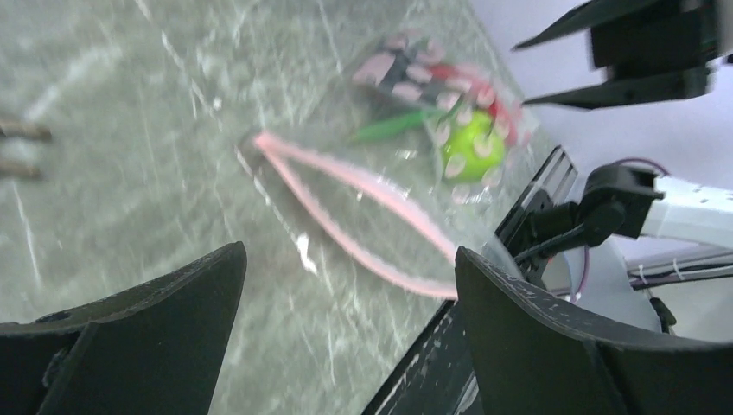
Query: What's the distance to the surface at 449,243 from the camera position? Round it. Reply in plain English.
Result: Roughly 26 centimeters.
Query: The surface at 302,208 vs the surface at 445,73, which is nearer the lens? Reply in plain English.
Result: The surface at 302,208, it seems.
Query: Along the viewing direction, how far away is the surface at 143,347? Round it. Reply in plain English.
Result: Estimated at 8 centimeters.
Query: distance from camera to the surface at 591,192? Round it. Reply in plain English.
Result: Its depth is about 43 centimeters.
Query: Of the surface at 311,181 and the surface at 404,207, is the latter farther from the camera?
Result: No
